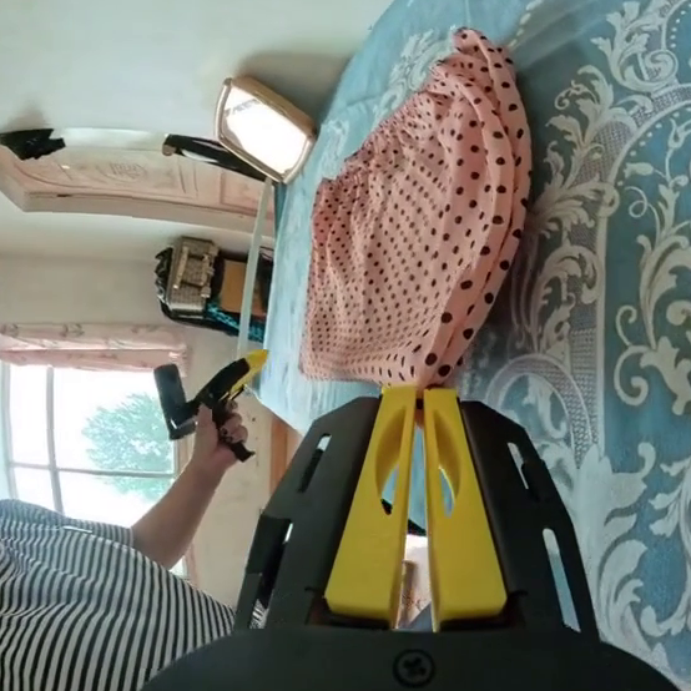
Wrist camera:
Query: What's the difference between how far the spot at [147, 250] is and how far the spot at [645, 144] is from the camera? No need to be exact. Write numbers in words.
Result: three thousand two hundred eighty-four millimetres
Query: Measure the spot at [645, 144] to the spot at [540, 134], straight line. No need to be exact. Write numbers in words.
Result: one hundred thirteen millimetres
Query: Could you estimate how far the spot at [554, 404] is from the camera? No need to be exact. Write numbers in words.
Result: two hundred thirteen millimetres
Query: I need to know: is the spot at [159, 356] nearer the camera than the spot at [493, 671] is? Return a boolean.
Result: false
